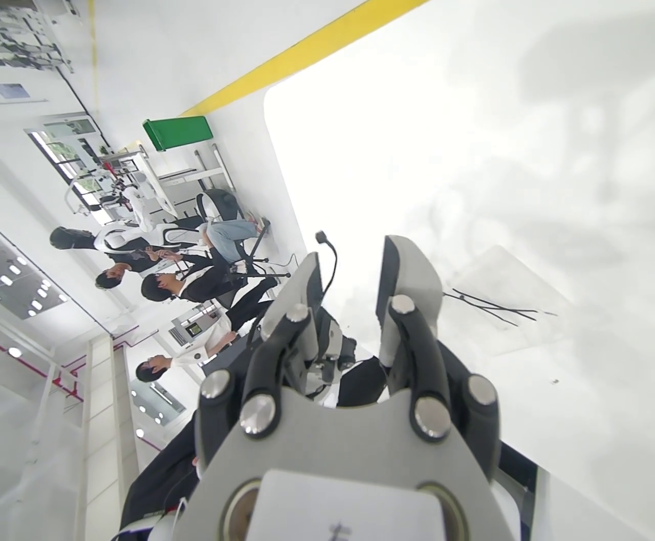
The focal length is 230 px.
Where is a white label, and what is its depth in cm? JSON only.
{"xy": [352, 504], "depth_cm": 4.4}
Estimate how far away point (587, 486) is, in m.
0.298
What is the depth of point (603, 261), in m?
0.188
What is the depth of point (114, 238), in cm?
199.8
